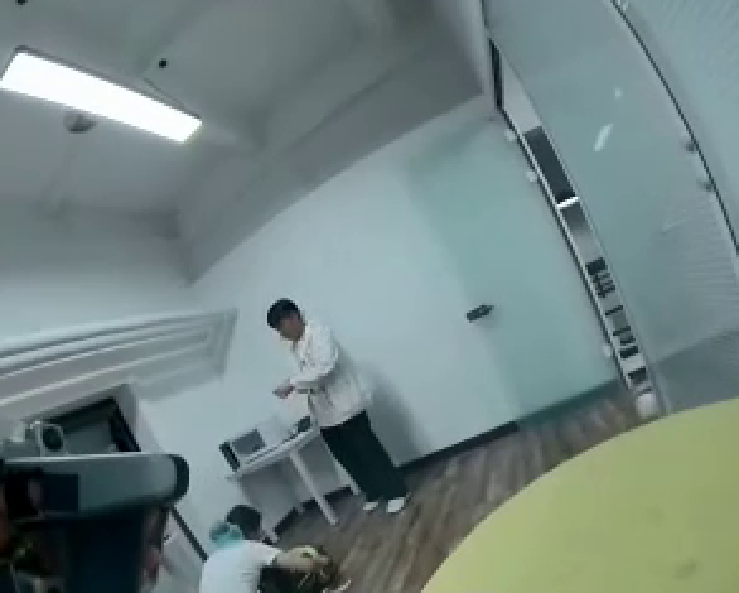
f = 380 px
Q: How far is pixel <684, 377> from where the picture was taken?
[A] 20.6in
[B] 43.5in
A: [B]
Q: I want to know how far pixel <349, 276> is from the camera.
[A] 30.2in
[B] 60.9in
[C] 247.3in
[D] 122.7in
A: [D]
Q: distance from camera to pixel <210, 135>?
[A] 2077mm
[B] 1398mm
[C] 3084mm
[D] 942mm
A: [C]
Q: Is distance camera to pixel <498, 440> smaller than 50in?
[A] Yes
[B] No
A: [B]
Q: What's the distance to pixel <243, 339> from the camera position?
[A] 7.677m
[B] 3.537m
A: [B]
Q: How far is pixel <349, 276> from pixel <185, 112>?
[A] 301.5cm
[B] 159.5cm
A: [B]
